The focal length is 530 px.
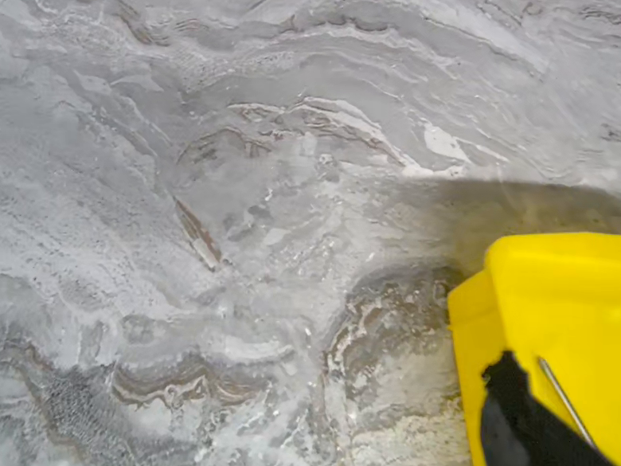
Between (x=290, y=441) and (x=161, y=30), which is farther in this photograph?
(x=161, y=30)

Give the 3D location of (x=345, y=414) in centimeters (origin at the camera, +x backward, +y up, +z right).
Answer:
(-33.0, -9.1, 1.7)

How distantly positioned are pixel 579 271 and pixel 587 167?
131mm

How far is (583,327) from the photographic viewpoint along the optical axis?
0.376 m

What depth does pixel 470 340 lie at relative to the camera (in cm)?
32.3

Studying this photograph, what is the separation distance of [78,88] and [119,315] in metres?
0.157

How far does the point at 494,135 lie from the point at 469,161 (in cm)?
3.1

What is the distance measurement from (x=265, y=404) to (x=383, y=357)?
0.074 metres

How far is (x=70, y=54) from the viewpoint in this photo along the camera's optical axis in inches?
14.33

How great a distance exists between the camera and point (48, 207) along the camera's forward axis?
1.079 ft

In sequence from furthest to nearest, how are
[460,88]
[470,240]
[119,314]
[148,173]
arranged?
[460,88]
[470,240]
[148,173]
[119,314]

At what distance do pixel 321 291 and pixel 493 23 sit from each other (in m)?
0.263

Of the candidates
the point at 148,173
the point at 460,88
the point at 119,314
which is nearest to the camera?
the point at 119,314

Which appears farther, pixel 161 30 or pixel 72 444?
pixel 161 30

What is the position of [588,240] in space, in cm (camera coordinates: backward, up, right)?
(-31.0, 0.0, 14.2)

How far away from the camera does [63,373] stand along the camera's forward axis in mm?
304

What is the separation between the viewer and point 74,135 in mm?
346

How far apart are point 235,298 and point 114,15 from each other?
226 mm

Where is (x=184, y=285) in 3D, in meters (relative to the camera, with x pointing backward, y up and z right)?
(-0.333, -0.029, -0.079)

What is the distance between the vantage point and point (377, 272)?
360 mm

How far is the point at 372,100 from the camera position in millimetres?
401

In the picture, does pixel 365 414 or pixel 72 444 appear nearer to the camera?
pixel 72 444

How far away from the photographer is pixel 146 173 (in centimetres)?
34.9
